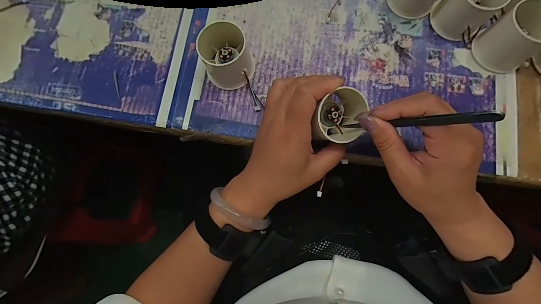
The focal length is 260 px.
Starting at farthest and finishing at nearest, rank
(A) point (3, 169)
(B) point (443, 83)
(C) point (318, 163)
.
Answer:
(A) point (3, 169) → (B) point (443, 83) → (C) point (318, 163)

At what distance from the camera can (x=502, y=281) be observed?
218mm

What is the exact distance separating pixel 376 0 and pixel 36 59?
1.402ft

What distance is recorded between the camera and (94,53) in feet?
1.038

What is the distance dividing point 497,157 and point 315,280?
0.780ft

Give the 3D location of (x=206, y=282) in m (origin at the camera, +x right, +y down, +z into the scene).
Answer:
(-0.069, 0.140, 0.274)

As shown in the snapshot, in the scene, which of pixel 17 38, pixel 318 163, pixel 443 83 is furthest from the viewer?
pixel 17 38

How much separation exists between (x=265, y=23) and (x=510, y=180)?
0.323 meters

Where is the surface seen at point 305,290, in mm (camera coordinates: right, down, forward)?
(40, 157, 290)

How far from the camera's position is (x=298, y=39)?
31.0 centimetres

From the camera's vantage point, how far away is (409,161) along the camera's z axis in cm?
20.7

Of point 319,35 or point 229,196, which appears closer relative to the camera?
point 229,196

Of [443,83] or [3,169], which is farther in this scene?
[3,169]

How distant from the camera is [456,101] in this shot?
0.936 feet

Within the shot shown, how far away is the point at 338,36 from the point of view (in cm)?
30.8

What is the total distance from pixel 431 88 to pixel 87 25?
423 mm

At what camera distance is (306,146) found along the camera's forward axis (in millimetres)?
232

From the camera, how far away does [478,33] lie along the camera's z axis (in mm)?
294

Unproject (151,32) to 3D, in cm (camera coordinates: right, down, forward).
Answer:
(-14.8, -14.9, 32.0)

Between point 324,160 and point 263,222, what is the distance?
0.299ft

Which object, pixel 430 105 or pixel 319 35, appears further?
pixel 319 35

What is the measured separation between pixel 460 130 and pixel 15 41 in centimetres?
49.5

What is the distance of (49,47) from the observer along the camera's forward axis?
32.3cm
